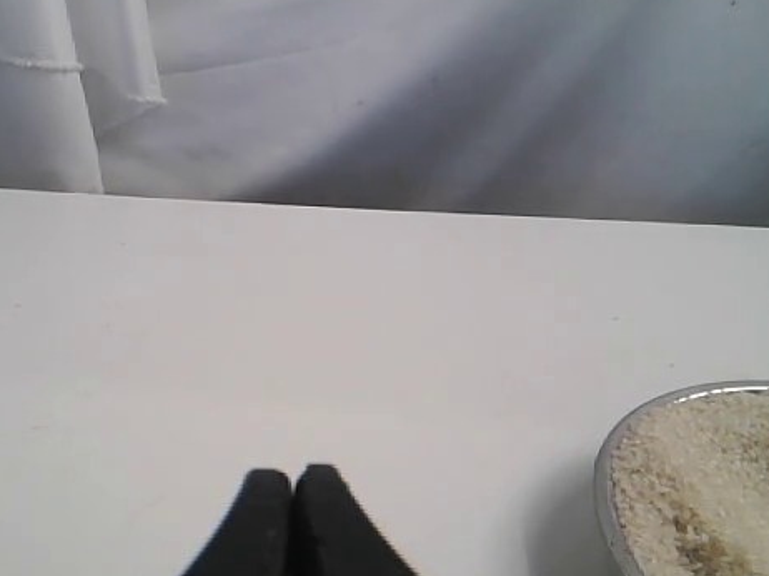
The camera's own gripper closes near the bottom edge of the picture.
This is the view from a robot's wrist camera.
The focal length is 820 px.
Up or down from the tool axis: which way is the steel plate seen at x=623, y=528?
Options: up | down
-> down
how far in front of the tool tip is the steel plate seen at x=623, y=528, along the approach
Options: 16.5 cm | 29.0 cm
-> 16.5 cm
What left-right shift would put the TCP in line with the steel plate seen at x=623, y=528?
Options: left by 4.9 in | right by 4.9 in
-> right by 4.9 in
